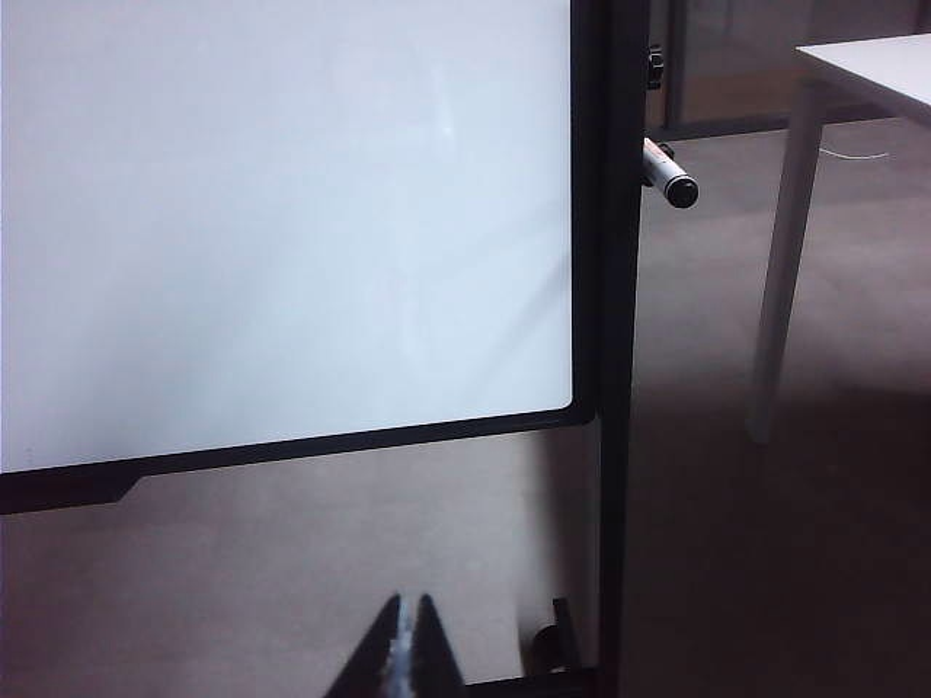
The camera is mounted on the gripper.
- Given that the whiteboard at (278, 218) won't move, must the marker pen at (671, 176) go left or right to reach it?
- left
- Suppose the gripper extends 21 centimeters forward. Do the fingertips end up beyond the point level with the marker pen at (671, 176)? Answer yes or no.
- no
